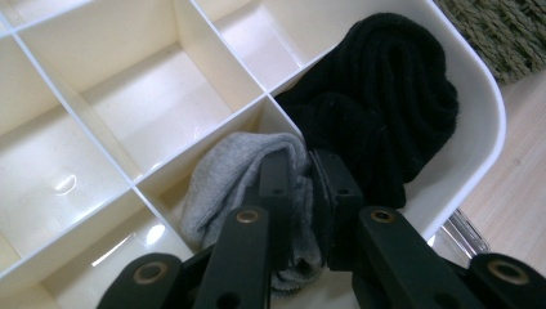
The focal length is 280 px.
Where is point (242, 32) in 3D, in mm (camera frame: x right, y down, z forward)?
(-18, -71, 162)

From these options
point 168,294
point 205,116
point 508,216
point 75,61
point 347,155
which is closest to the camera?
point 168,294

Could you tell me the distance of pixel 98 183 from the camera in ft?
0.42

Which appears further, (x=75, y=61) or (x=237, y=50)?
(x=237, y=50)

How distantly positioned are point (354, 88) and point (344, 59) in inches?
0.48

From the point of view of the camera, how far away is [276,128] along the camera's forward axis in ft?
0.38

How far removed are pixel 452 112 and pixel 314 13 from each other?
0.273 feet

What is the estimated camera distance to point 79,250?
11.4 cm

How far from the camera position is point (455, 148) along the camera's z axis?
4.02 inches

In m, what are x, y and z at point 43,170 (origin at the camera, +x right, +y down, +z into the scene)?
(-0.104, 0.007, 0.124)

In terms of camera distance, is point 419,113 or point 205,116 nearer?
point 419,113

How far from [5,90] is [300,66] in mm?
135

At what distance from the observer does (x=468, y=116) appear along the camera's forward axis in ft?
0.34

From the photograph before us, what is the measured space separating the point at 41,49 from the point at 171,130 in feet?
0.19

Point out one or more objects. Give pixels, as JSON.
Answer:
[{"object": "soft grey sock", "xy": [219, 177]}]

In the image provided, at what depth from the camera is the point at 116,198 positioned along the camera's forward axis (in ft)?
0.29

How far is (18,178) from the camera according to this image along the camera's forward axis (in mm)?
122

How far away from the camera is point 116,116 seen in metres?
0.14
